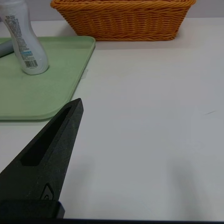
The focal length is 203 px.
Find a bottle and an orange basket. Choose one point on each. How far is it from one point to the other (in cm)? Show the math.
Bottle: pixel (24, 37), depth ≈ 31.3 cm
Orange basket: pixel (123, 20), depth ≈ 41.5 cm
Difference across the image ≈ 16.4 cm
Depth difference = 41.5 - 31.3 = 10.2 cm
Total distance = √(difference across the image² + depth difference²) = √(16.4² + 10.2²) = 19.3 cm
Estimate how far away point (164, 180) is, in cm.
20.0
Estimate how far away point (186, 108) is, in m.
0.28
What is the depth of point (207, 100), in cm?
29.3
